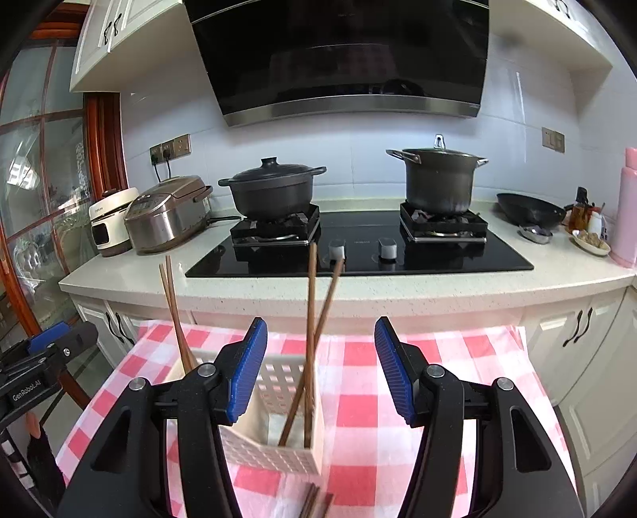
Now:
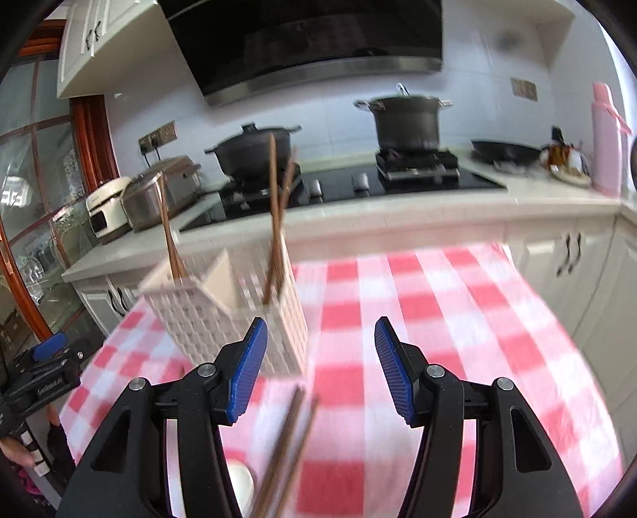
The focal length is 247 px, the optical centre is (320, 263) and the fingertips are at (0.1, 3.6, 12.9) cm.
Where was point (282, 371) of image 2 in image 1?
[299, 471]
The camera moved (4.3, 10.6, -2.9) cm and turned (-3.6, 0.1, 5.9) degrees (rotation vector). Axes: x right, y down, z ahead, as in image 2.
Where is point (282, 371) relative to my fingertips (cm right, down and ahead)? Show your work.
Match in image 1: (299, 471)
Lens distortion: too large to triangulate
Depth by eye ≈ 25.2 cm
Right of the camera ≈ -4.1 cm
Down from the camera ≈ 12.0 cm
From the fingertips = (right, down, depth) - fingertips = (-4.1, 12.0, 25.2) - (0.1, 3.6, 12.9) = (-4.2, 8.4, 12.3) cm
Between the fingers? no
